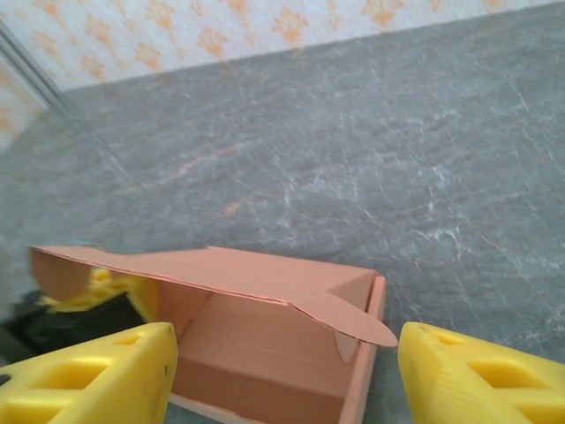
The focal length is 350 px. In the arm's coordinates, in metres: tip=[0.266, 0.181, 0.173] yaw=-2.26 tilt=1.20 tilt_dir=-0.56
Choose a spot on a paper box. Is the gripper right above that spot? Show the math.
Paper box: at (279, 335)
Where the gripper would land: (354, 420)
Gap right in the picture ≈ -0.054 m
Gap up in the picture ≈ 0.066 m
Picture right, in the arm's axes = (cos(yaw), sin(yaw)) = (cos(-2.26), sin(-2.26)) = (-0.636, -0.772)
Picture up, in the arm's axes = (-sin(yaw), cos(yaw)) = (0.772, -0.636)
Move = gap right * picture right + gap up * picture up = -0.054 * (-0.636, -0.772) + 0.066 * (0.772, -0.636) = (0.085, 0.000) m
Goal = tip + move = (0.266, 0.181) + (0.085, 0.000) = (0.351, 0.181) m
Length of the move = sqrt(0.085^2 + 0.000^2) = 0.085 m
Lined up (within 0.02 m)? 0.085 >= 0.02, so no
